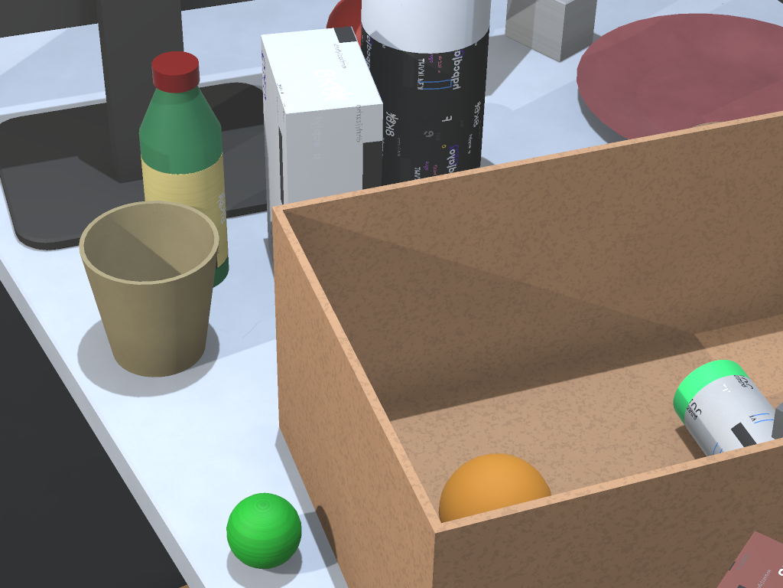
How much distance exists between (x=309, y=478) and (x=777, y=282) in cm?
35.3

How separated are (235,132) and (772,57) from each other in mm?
463

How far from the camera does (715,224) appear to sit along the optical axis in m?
1.03

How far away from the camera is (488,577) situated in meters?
0.75

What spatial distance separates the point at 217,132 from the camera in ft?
3.46

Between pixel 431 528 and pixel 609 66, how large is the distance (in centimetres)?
70.2

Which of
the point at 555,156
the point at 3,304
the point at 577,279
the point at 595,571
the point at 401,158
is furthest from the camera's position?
the point at 3,304

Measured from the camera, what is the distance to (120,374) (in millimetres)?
1048

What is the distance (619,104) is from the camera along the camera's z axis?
4.251 feet

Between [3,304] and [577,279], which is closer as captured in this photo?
[577,279]

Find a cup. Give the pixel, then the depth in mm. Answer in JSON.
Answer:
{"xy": [153, 310], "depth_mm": 999}

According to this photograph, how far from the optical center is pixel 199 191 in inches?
41.87

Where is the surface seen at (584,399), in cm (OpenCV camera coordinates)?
(12.4, 6.7, 103.4)

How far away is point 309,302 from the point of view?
2.834ft

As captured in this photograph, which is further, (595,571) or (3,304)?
(3,304)

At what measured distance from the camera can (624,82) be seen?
1.33m

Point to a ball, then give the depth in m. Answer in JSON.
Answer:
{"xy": [264, 530], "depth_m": 0.894}

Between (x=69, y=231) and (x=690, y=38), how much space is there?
565 mm

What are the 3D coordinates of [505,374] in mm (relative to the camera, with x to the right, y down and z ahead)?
(74, 52, 1048)
